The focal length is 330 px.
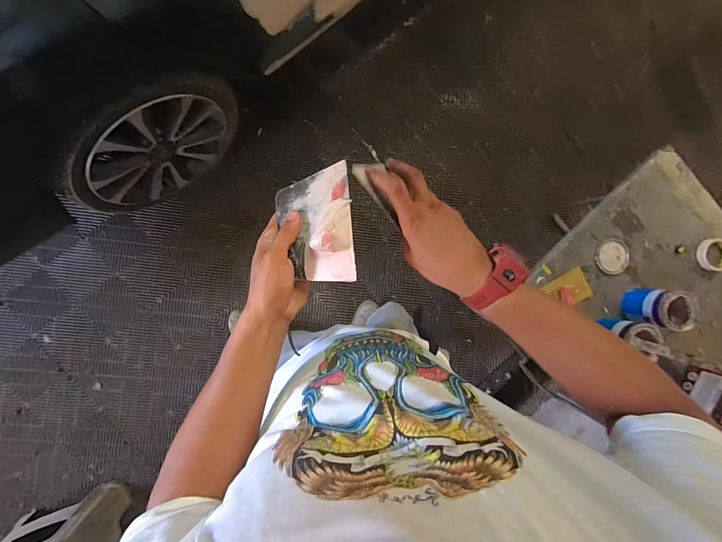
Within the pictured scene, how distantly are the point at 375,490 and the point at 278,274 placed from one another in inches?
9.11

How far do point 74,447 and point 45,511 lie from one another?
0.251 m

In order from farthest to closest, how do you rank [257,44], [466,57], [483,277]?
[466,57], [257,44], [483,277]

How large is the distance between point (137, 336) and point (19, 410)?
0.535 meters

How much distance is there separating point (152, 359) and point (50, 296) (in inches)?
19.69

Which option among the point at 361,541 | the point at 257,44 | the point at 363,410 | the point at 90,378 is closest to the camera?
the point at 361,541

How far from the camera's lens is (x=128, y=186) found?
110.3 cm

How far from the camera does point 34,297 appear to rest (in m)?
1.367

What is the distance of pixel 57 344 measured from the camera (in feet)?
4.569

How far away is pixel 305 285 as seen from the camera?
0.416 m

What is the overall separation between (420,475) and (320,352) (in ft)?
0.800

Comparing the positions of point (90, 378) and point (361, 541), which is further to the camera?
point (90, 378)

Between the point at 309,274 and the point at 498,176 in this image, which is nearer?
the point at 309,274

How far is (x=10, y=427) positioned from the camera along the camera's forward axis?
134.6 centimetres

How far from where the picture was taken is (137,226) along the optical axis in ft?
4.610

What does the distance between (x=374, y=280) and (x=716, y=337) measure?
1.194 meters

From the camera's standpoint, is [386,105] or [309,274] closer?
[309,274]

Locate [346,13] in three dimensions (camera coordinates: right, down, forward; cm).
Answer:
(-5.3, -91.2, 115.5)

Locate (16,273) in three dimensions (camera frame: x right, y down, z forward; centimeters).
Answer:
(-140.9, 1.1, 133.2)

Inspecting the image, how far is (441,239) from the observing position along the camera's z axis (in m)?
0.372

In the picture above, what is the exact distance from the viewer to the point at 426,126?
60.81 inches

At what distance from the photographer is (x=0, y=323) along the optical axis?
1.348 meters

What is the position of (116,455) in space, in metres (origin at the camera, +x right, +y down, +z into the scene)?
(-1.020, 0.769, 1.360)
